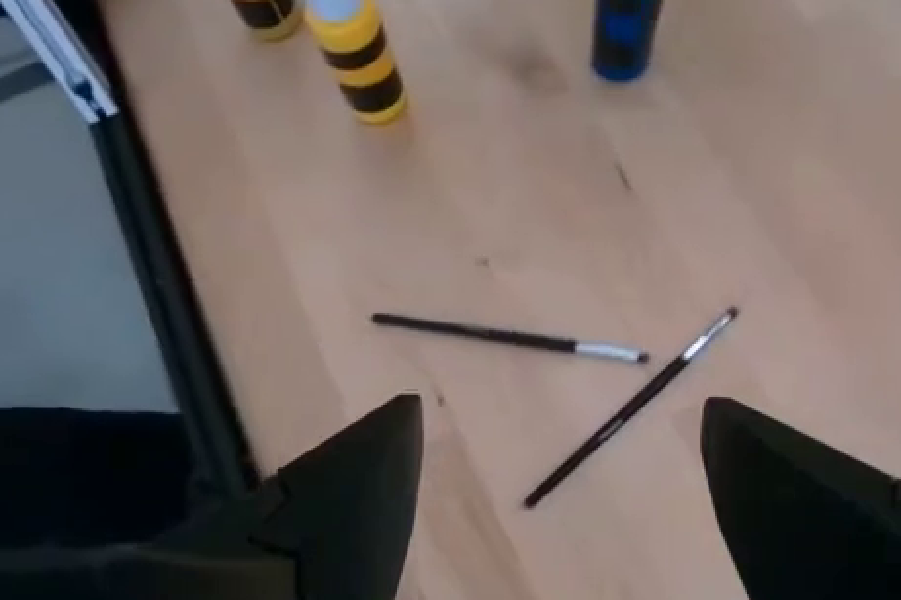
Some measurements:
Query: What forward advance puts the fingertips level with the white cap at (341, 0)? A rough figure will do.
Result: 218 mm
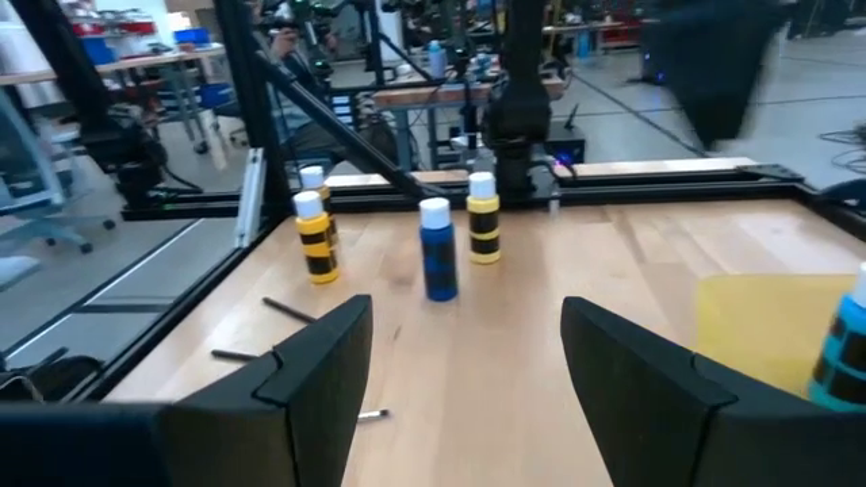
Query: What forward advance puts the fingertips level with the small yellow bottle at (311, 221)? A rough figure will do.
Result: 346 mm
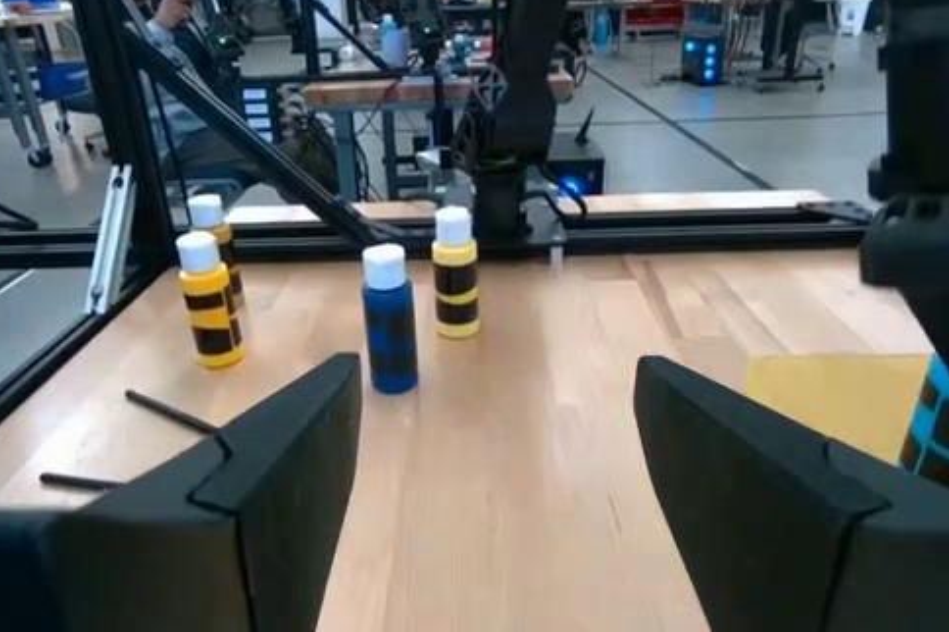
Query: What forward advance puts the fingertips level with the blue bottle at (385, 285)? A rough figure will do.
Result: 284 mm
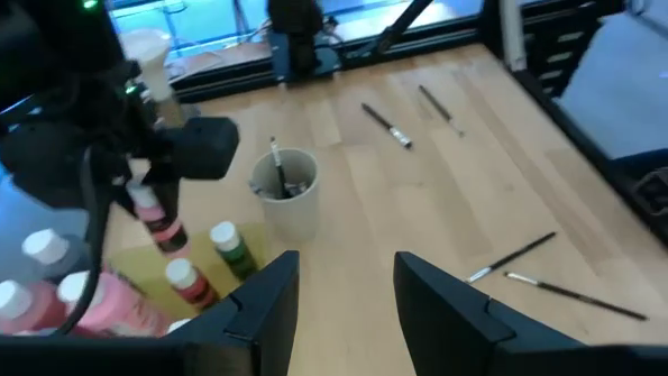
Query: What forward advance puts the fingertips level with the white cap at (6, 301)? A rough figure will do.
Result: 155 mm
